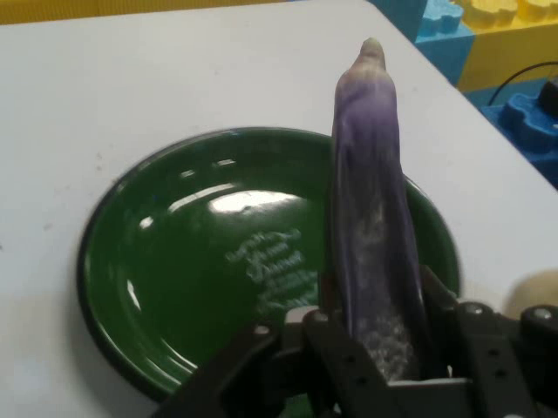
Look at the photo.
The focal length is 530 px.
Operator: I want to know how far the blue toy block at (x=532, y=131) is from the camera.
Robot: 857mm.
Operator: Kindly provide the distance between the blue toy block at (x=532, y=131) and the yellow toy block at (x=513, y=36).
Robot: 435mm.
